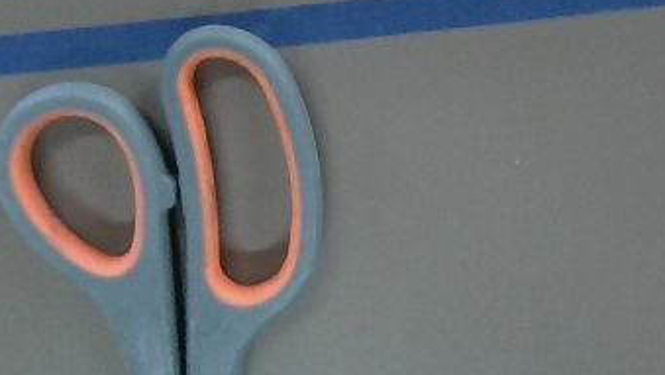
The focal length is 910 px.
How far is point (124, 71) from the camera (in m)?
0.23
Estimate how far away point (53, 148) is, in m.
0.23
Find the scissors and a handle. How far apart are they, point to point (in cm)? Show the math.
Scissors: pixel (183, 322), depth ≈ 22.8 cm
Handle: pixel (228, 313), depth ≈ 22.3 cm
Offset across the image ≈ 1.3 cm
Depth offset = 22.8 − 22.3 = 0.5 cm
Distance = √(offset across the image² + depth offset²) = √(1.3² + 0.5²) = 1.4 cm
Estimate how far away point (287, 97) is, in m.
0.23
